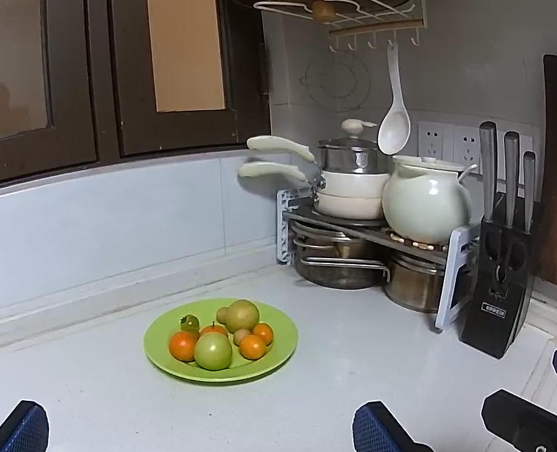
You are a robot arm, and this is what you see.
The distance from the camera to the metal rack at (350, 233) is 65.4cm.
In the comparison between the spot at (93, 268) and the black wedge-shaped knife block at (500, 300), the closer to the camera is the black wedge-shaped knife block at (500, 300).
The camera sees the shallow round lime-green plate at (280, 336) at a depth of 51.3cm.
